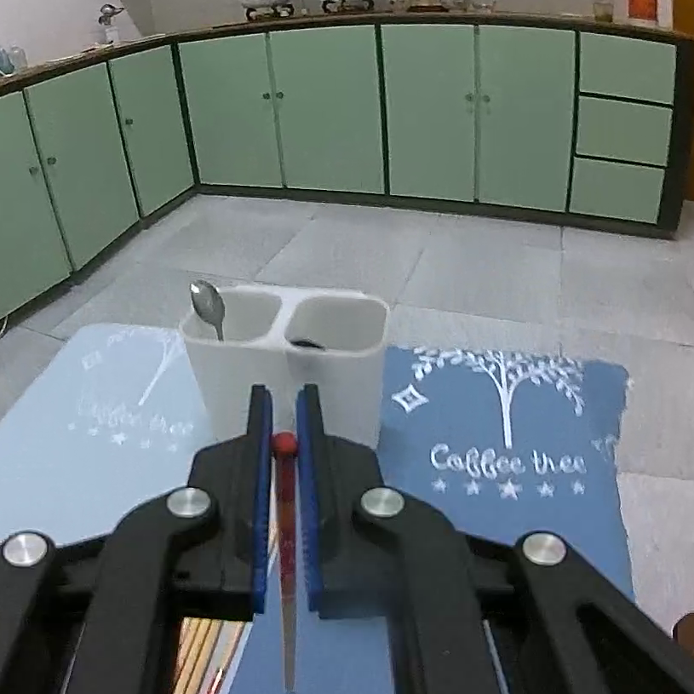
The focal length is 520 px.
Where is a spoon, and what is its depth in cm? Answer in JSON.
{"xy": [207, 303], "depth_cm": 41.5}
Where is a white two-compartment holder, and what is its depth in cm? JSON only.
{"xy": [302, 314], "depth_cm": 39.9}
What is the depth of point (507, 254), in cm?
167.6
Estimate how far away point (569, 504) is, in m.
0.329
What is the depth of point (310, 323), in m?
0.400
